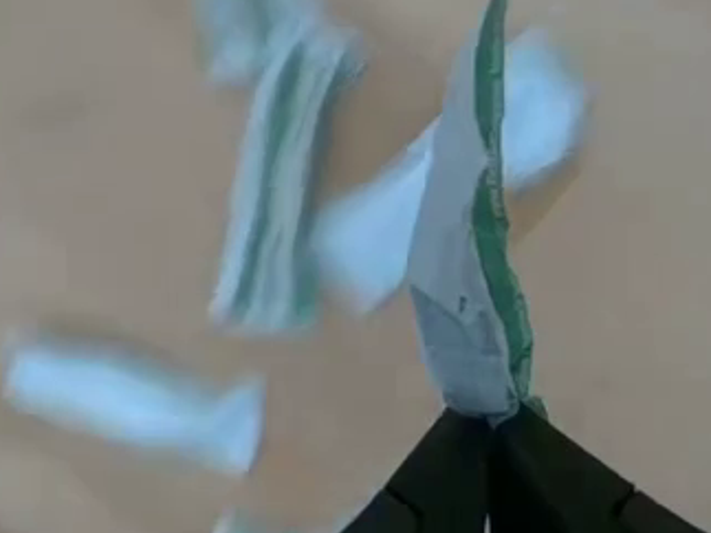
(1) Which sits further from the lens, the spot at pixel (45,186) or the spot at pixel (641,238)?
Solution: The spot at pixel (45,186)
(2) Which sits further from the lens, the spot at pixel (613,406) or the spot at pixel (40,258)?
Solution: The spot at pixel (40,258)
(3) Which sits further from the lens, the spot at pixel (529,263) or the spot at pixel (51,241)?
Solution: The spot at pixel (51,241)
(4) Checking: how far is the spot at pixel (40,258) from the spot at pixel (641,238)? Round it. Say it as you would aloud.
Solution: Seven inches
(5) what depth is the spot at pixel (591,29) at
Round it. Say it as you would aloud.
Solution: Seven inches
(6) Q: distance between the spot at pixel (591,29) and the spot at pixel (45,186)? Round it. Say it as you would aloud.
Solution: Seven inches
